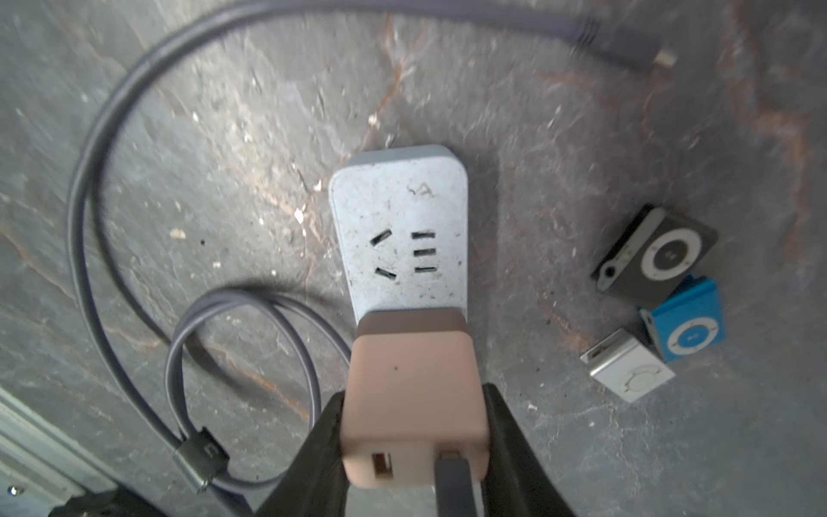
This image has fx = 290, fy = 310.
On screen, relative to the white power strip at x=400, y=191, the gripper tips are lower.
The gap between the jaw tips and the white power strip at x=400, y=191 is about 2.7 in.
